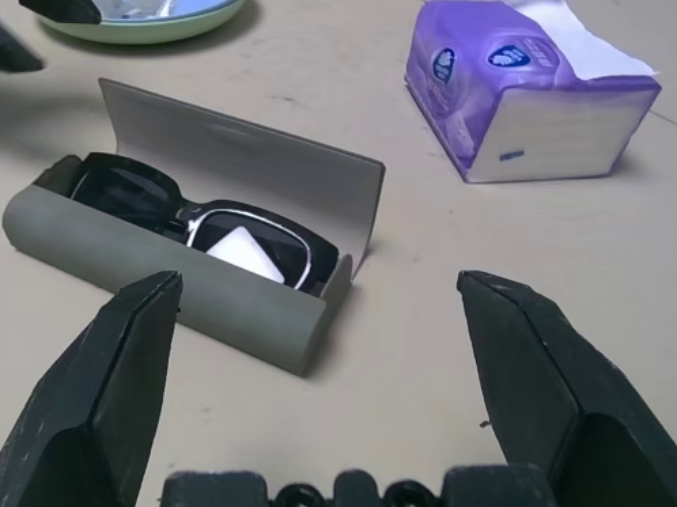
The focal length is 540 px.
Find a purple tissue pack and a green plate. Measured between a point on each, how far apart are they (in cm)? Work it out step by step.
Purple tissue pack: at (524, 95), depth ≈ 27.3 cm
Green plate: at (137, 33), depth ≈ 39.3 cm
Gap in the image plane ≈ 23.9 cm
Depth gap = 39.3 - 27.3 = 12.0 cm
Total distance = √(gap in the image plane² + depth gap²) = √(23.9² + 12.0²) = 26.7 cm
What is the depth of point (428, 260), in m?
0.260
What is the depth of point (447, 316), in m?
0.235
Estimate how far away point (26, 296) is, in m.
0.230
